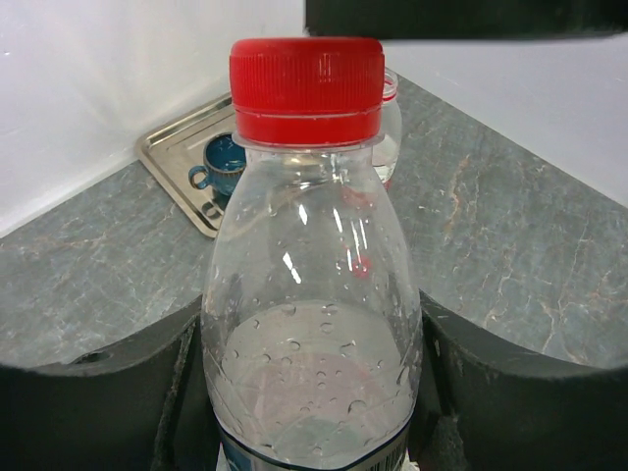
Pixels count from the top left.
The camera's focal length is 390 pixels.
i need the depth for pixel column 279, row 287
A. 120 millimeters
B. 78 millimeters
B
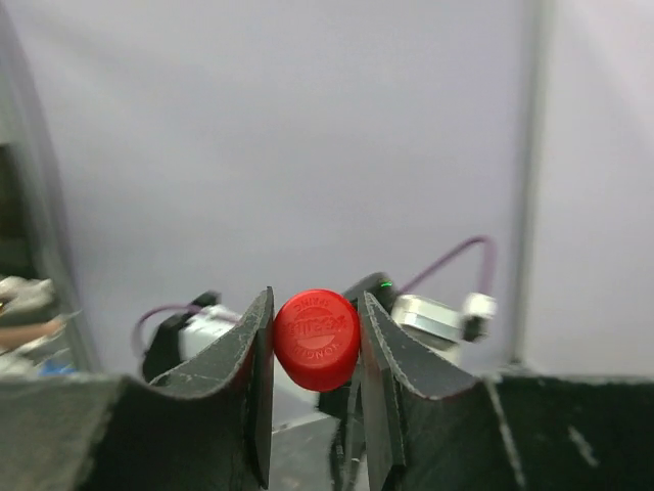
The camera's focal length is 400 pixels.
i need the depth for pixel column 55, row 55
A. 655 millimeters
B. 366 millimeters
A
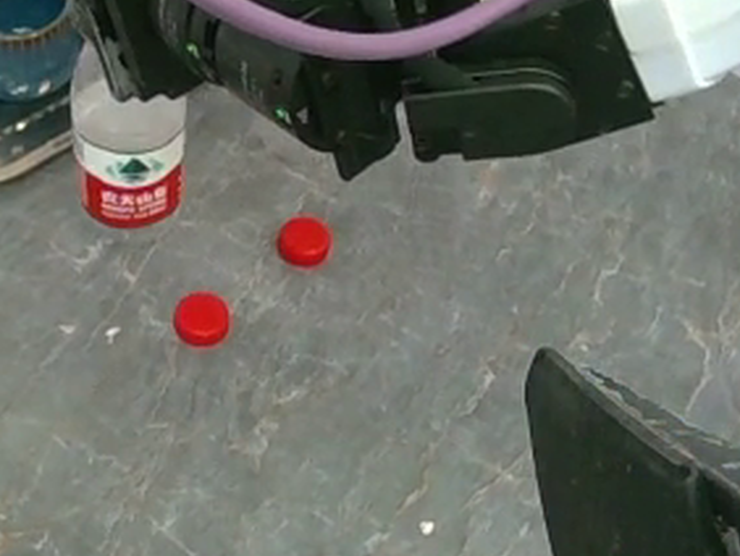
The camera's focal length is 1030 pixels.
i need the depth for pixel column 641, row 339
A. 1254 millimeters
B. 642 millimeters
B
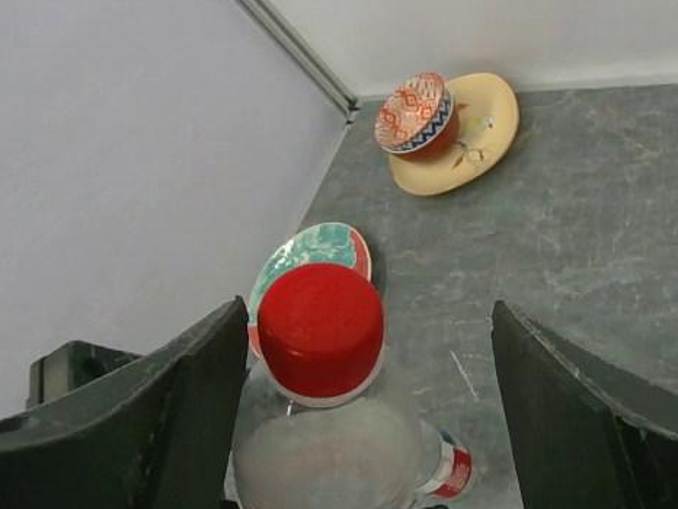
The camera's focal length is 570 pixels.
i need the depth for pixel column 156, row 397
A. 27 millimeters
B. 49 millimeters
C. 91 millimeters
C
